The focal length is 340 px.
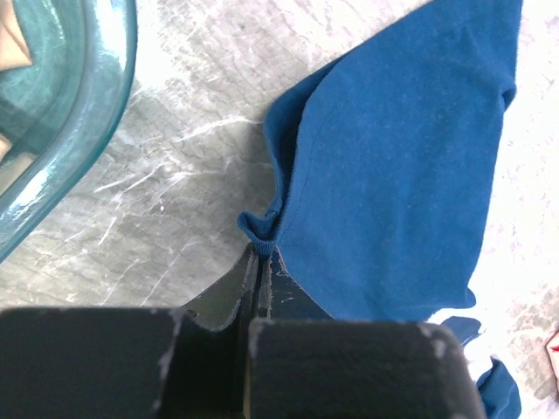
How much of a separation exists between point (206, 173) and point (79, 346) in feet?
0.649

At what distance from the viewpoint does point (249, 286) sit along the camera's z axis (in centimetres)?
9.6

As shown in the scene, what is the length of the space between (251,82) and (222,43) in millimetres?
29

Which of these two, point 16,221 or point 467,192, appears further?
point 467,192

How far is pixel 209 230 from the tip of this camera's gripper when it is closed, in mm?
97

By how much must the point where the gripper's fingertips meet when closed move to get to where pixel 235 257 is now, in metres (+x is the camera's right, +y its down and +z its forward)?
(-0.026, 0.016, 0.103)

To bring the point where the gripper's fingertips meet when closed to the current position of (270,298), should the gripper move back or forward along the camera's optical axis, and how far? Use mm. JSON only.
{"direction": "back", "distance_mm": 63}

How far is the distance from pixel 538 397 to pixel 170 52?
78.1 cm

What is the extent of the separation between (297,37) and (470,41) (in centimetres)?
14.7

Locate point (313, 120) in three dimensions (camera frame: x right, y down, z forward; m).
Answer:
(0.024, -0.063, 0.236)

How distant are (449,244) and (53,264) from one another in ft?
1.035

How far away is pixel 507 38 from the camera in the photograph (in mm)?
279

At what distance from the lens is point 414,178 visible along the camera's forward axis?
28.6 cm

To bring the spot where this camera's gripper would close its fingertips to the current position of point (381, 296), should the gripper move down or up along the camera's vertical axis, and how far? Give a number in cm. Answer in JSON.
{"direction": "down", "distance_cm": 5.9}

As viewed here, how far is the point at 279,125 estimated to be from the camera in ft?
0.752

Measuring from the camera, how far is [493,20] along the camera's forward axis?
0.890 ft

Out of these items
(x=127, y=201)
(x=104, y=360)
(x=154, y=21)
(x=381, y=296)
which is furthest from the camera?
(x=381, y=296)

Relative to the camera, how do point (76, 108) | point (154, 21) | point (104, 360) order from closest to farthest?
point (104, 360) → point (76, 108) → point (154, 21)

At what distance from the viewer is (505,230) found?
1.277 feet

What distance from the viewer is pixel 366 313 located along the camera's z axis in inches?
12.10

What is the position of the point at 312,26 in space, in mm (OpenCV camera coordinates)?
(22, -121, 221)

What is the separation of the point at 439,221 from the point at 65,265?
0.294m

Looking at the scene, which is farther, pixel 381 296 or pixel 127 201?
pixel 381 296

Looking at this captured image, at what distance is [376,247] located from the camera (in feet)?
0.958

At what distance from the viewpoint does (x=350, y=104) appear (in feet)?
0.805

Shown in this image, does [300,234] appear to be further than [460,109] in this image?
No

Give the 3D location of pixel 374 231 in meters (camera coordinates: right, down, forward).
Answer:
(0.080, 0.017, 0.286)
